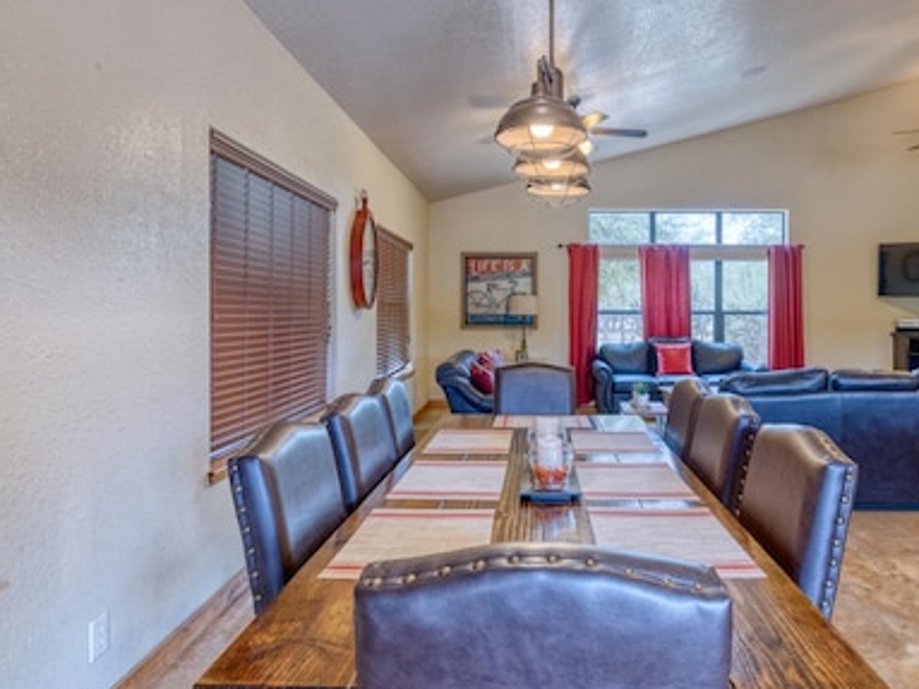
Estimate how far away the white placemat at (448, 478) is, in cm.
198.5
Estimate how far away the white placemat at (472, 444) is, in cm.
256.4
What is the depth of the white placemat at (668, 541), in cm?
150.0
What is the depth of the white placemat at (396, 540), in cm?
152.1
